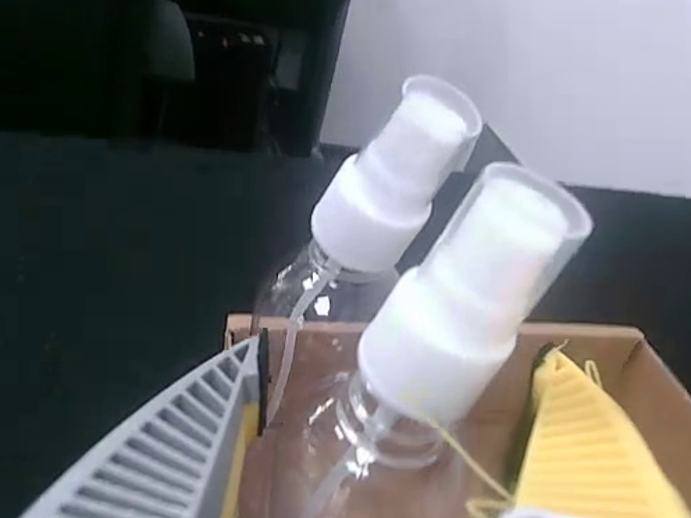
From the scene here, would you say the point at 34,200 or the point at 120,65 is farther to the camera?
the point at 120,65

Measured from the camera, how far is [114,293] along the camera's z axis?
276 mm

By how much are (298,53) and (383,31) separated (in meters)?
0.346

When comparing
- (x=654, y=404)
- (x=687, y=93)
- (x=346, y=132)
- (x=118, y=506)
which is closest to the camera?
(x=118, y=506)

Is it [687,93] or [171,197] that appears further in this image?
[687,93]

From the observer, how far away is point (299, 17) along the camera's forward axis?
4.540 feet

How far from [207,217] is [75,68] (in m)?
0.321

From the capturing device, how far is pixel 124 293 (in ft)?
0.909

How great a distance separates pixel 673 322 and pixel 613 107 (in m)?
0.789

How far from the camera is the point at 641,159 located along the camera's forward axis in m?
1.000

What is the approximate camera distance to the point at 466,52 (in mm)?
1404

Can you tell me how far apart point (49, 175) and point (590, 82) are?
0.994 metres

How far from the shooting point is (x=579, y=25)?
3.670ft

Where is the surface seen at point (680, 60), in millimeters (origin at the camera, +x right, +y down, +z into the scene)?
(494, -293, 936)

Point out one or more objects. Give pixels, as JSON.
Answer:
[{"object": "clear bottle", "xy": [463, 293]}]

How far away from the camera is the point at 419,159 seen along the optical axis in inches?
4.30

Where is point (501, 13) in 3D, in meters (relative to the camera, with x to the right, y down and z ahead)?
(0.321, -0.508, 1.302)

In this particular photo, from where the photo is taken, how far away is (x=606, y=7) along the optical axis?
1.062m
